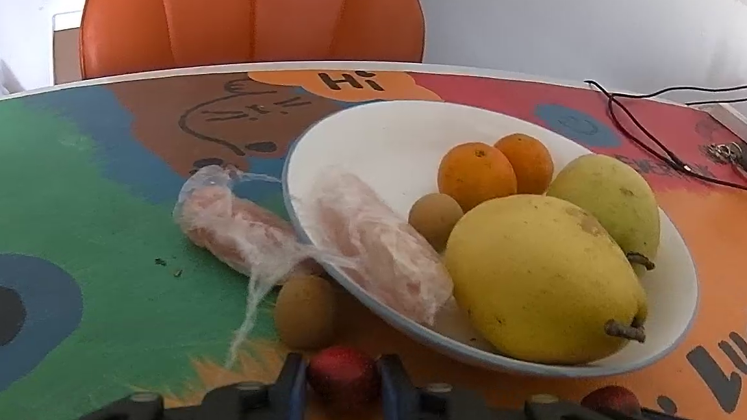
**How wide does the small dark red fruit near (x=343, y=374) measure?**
2.3 cm

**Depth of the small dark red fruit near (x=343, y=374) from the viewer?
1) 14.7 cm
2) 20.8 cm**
1) 14.7 cm

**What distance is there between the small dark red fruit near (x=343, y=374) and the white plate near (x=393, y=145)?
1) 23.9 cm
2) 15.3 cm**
2) 15.3 cm

